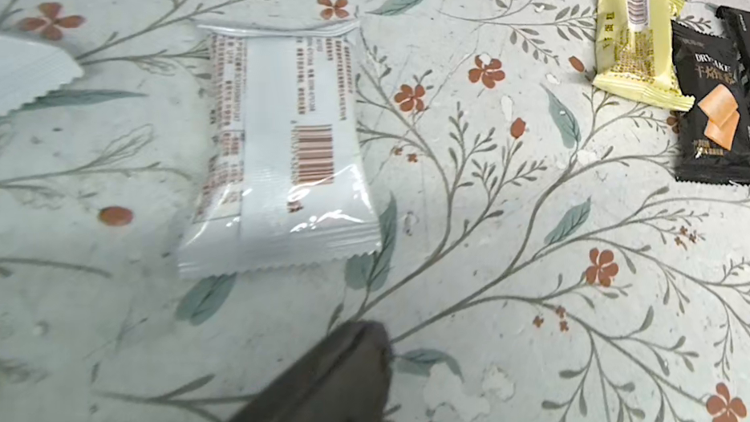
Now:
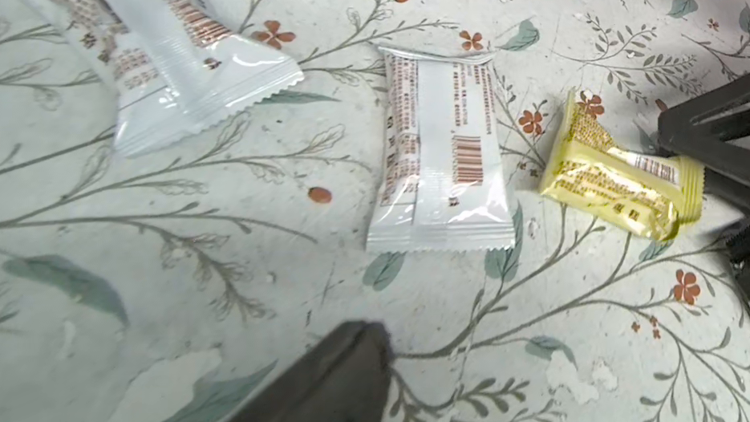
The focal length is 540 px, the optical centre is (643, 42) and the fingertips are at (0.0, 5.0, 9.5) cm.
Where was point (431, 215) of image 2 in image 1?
[265, 226]
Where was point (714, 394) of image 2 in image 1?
[632, 384]
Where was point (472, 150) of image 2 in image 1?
[319, 141]
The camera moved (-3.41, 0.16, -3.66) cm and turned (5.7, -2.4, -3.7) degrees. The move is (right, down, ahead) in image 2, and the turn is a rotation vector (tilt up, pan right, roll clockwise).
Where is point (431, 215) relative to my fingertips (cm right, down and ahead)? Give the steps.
In image 1: (265, 226)
Lens distortion: small
With the camera's turn undone = (265, 226) rotated by (-5.7, 2.4, 3.7) degrees = (272, 257)
Parallax in x = 272 - 431 = -159 px
Pixels from centre = 272 - 643 = -371 px
Depth = (focal length * move right - pixels from centre * move ahead) / parallax = (540 * (-3.41) - (-371) * (-3.66)) / (-159) = (-1841.4 - 1357.86) / (-159) = -3199.26 / (-159) = 20.1 cm
Right of the camera ~ -7.9 cm
Down from the camera ~ 6.0 cm
From the fingertips = (right, down, depth) - fingertips = (-7.9, 6.0, 20.1) - (0.0, 5.0, 9.5) = (-7.9, 1.0, 10.6) cm
Between the fingers? no
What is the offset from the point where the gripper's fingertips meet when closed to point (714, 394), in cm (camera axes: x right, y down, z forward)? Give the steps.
In image 1: (632, 384)
Lens distortion: small
With the camera's turn undone = (632, 384) rotated by (-5.7, 2.4, 3.7) degrees = (629, 463)
Parallax in x = 629 - 714 = -85 px
Pixels from centre = 629 - 643 = -14 px
Depth = (focal length * move right - pixels from centre * move ahead) / parallax = (540 * (-3.41) - (-14) * (-3.66)) / (-85) = (-1841.4 - 51.24) / (-85) = -1892.64 / (-85) = 22.3 cm
Right of the camera ~ 2.9 cm
Down from the camera ~ 13.7 cm
From the fingertips = (right, down, depth) - fingertips = (2.9, 13.7, 22.3) - (0.0, 5.0, 9.5) = (2.9, 8.7, 12.8) cm
Between the fingers? no
